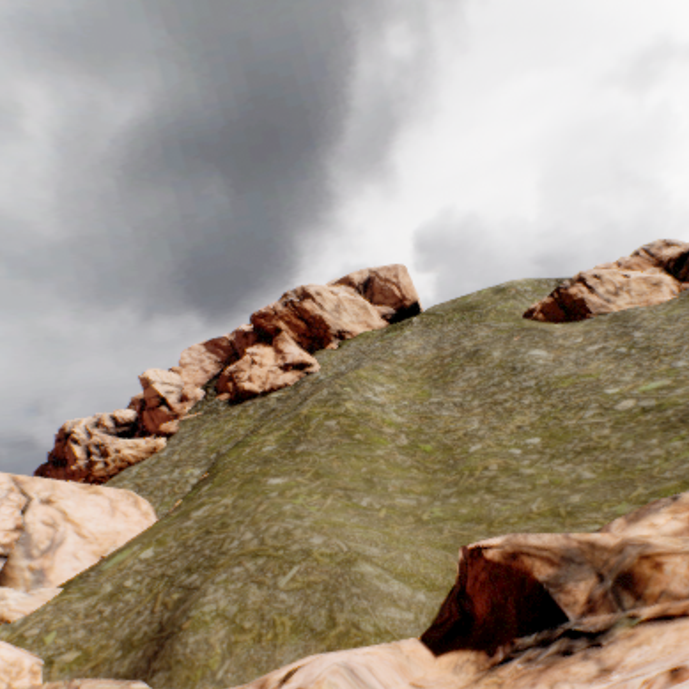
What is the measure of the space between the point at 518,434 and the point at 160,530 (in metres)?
20.5

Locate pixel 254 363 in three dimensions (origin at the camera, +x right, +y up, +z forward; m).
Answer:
(-12.01, -3.16, 79.99)

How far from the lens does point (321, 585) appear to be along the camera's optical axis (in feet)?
58.3

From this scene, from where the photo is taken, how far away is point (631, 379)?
34343mm

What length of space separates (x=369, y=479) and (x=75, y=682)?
53.1 ft

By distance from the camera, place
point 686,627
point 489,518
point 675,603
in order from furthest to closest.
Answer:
point 489,518, point 675,603, point 686,627

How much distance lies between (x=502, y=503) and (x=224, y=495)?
14.5 m

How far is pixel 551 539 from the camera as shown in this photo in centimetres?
1331

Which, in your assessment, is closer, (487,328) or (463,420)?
(463,420)

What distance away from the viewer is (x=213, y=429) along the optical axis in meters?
68.3

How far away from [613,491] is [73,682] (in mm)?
19983

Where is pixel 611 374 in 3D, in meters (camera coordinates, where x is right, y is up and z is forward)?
(18.35, -2.12, 36.97)

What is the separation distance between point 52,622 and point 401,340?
183 ft

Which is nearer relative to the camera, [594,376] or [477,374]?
[594,376]

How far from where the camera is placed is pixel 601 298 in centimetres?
5910

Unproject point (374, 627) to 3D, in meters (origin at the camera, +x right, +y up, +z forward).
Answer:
(0.87, -8.19, 15.46)

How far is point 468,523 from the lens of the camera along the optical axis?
900 inches

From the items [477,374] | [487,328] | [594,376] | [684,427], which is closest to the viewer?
[684,427]

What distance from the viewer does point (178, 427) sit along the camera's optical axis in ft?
242

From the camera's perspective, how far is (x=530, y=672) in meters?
9.43

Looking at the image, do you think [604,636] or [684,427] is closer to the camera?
[604,636]

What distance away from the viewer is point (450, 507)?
25.0 metres

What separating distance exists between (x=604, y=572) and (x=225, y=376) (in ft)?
235
